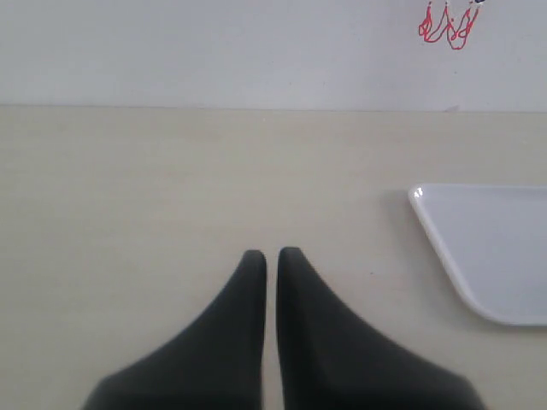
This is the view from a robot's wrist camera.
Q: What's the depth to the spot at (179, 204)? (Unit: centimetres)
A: 45.8 centimetres
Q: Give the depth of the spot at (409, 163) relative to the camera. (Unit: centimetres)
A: 55.8 centimetres
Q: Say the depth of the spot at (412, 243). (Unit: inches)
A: 16.5 inches
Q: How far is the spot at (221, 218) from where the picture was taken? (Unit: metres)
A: 0.441 metres
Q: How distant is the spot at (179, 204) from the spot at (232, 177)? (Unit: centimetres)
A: 8.0 centimetres
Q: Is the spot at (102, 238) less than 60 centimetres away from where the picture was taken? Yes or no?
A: yes
